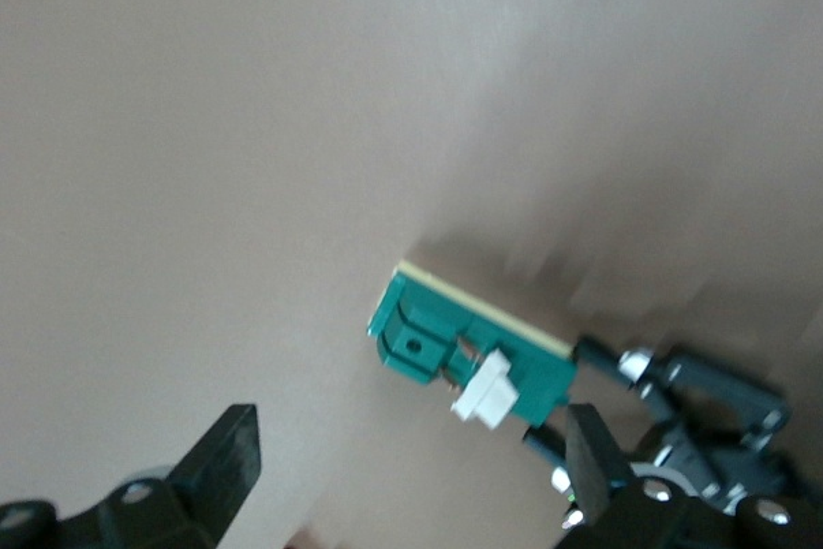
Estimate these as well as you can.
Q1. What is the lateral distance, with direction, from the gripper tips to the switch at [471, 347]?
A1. right 1.1 inches

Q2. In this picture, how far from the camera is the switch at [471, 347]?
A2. 11.4 inches

